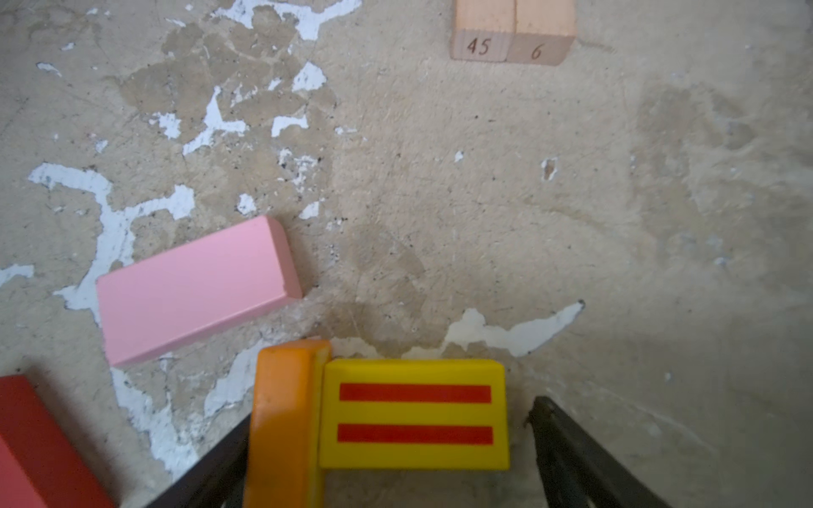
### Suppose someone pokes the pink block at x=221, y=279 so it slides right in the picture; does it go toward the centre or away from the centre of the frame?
toward the centre

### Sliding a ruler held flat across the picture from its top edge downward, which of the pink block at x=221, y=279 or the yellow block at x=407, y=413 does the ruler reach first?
the pink block

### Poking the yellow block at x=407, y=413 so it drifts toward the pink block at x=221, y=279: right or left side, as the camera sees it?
right

